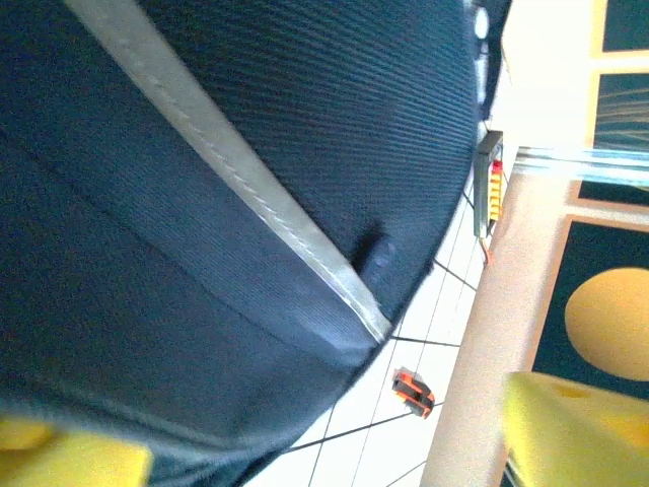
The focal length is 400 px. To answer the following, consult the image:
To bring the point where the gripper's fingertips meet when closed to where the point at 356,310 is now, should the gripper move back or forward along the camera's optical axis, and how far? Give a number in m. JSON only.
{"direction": "forward", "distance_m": 0.037}

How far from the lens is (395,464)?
1.777 ft

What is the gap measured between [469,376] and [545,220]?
1.038ft

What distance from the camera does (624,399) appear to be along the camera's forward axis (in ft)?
0.257

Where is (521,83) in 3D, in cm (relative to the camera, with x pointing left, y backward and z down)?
(-29.0, -57.9, -23.6)

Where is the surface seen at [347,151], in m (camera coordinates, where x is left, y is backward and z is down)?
(-0.007, -0.117, -0.028)

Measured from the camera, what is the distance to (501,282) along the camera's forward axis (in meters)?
0.732

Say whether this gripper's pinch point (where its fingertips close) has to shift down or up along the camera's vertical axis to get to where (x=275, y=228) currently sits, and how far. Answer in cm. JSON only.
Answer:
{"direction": "up", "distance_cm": 3.8}

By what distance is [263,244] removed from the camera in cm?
9.8

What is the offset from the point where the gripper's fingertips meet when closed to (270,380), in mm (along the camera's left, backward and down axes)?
(17, -23, 5)

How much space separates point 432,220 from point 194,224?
11.4 centimetres

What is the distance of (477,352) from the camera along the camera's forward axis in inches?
28.32

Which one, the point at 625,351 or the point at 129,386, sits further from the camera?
the point at 625,351

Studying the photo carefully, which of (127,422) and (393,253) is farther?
(393,253)

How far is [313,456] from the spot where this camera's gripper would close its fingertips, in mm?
298

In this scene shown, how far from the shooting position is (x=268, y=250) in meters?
0.099

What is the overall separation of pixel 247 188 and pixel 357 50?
5.1 cm

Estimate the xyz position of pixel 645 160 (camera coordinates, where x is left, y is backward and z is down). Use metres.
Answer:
(-0.535, -0.657, -0.141)

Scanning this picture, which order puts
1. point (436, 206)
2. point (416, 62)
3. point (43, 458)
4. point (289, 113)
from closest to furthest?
1. point (43, 458)
2. point (289, 113)
3. point (416, 62)
4. point (436, 206)

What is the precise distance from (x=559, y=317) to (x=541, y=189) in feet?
0.779

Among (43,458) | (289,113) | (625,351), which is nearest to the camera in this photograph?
(43,458)

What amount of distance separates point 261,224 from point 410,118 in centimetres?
7.2

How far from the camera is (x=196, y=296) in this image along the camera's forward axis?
9.1 cm

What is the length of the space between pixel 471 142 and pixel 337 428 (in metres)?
0.297

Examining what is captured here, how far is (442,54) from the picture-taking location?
141 millimetres

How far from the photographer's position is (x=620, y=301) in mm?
650

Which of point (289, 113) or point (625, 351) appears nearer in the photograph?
point (289, 113)
